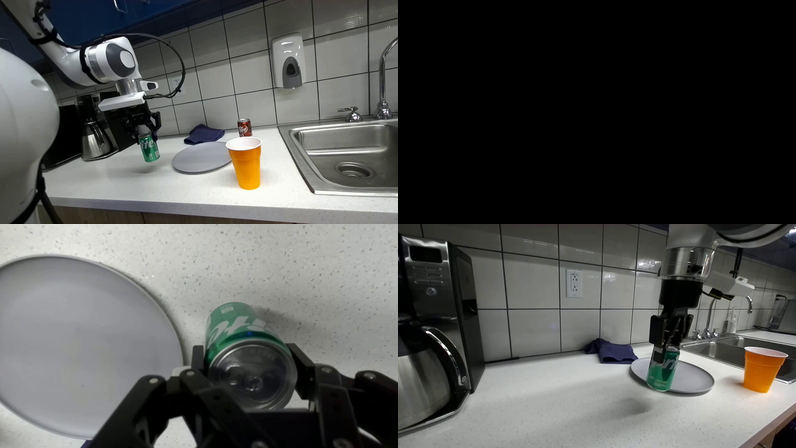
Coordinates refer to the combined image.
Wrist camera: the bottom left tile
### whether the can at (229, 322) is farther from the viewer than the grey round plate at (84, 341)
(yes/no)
No

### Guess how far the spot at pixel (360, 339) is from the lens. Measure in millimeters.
~300mm

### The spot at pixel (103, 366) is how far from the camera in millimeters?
~314mm

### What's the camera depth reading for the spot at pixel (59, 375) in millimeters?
~319mm

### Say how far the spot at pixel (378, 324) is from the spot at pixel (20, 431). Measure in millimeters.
~535mm

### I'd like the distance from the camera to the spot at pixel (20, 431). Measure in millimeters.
~370mm

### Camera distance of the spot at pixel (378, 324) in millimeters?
~291mm

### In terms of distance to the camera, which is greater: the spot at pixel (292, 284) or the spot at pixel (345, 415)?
The spot at pixel (292, 284)

